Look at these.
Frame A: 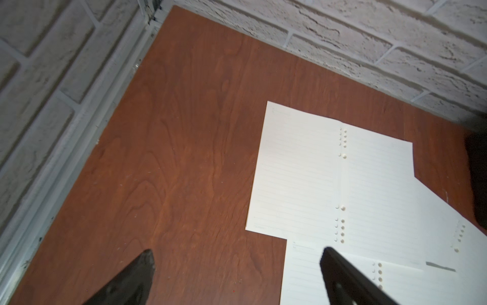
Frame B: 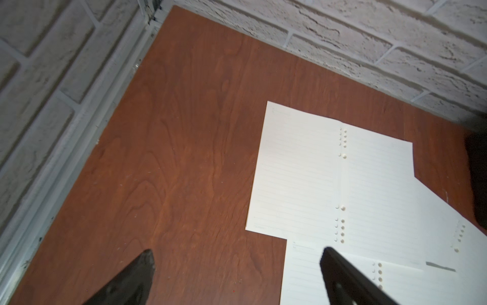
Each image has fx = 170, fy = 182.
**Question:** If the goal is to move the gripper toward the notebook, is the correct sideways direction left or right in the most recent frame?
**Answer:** right

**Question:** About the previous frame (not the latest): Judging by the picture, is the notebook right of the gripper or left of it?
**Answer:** right

